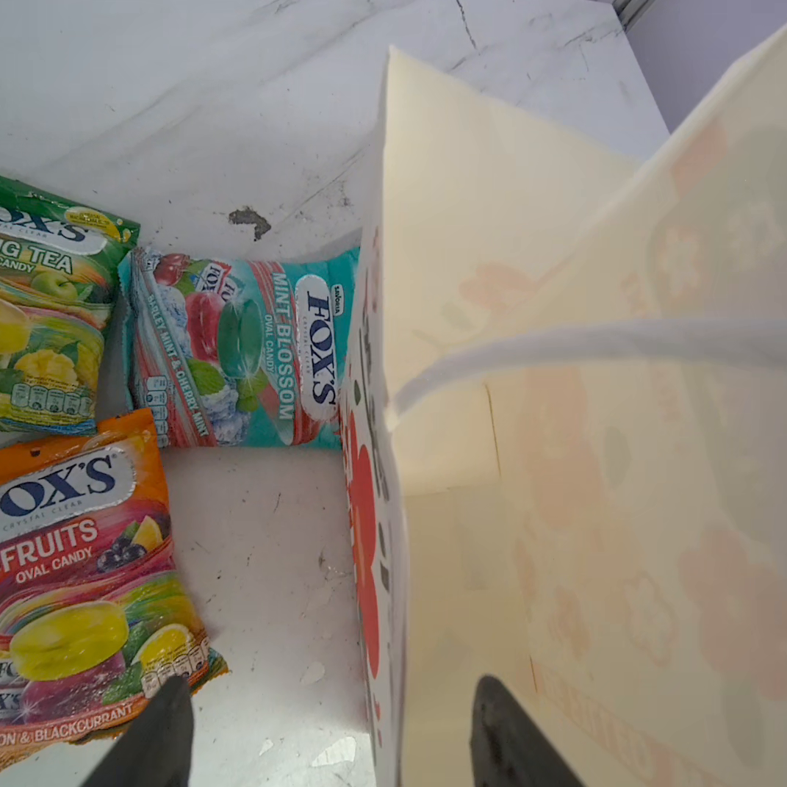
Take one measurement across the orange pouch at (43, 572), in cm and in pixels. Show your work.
Actual span ≈ 15.2 cm
Opposite edges: (6, 448), (93, 736)
Apparent span = √((93 - 6)² + (736 - 448)²) = 301 px
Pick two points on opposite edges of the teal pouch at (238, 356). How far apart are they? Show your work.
Actual span ≈ 11.6 cm
Opposite edges: (237, 445), (241, 260)
Apparent span = √((241 - 237)² + (445 - 260)²) = 185 px
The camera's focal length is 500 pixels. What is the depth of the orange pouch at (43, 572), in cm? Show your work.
Distance from the camera = focal length × actual span / apparent span = 500 × 15.2 / 301 = 25.2 cm
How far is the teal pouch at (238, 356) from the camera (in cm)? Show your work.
Distance from the camera = focal length × actual span / apparent span = 500 × 11.6 / 185 = 31.4 cm
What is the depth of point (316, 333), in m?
0.35
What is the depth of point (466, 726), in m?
0.26
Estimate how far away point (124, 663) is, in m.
0.25
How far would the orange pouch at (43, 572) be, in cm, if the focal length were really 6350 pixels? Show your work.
Distance from the camera = focal length × actual span / apparent span = 6350 × 15.2 / 301 = 320.7 cm
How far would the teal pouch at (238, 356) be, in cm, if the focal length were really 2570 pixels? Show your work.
Distance from the camera = focal length × actual span / apparent span = 2570 × 11.6 / 185 = 161.1 cm
